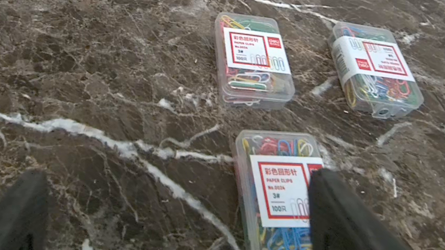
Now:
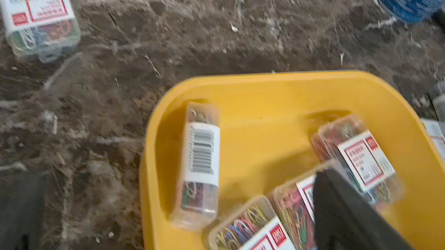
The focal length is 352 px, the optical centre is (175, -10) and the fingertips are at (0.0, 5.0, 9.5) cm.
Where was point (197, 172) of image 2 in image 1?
out of view
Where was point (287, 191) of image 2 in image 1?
out of view
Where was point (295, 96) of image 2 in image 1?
out of view
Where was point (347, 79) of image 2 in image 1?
out of view
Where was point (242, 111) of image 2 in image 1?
out of view
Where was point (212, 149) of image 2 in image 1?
out of view
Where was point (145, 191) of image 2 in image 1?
out of view
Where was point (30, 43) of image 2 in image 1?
[372, 91]
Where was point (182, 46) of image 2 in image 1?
out of view
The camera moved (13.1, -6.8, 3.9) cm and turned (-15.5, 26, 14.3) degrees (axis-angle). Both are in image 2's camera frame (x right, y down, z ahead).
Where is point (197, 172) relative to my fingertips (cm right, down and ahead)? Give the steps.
Same point in image 1: out of view, so can't triangulate
Estimated depth: about 22.0 cm
Right of the camera: about 1.4 cm
Down from the camera: about 10.7 cm
From the fingertips = (right, down, depth) - fingertips = (1.4, 10.7, 22.0) - (0.0, 5.0, 9.5) = (1.4, 5.7, 12.5) cm
Between the fingers? no
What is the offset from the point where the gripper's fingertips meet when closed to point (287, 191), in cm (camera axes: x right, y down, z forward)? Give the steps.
Same point in image 1: out of view, so can't triangulate
Estimated depth: about 26.3 cm
Right of the camera: about 8.4 cm
Down from the camera: about 14.1 cm
From the fingertips = (right, down, depth) - fingertips = (8.4, 14.1, 26.3) - (0.0, 5.0, 9.5) = (8.4, 9.1, 16.8) cm
Between the fingers? no
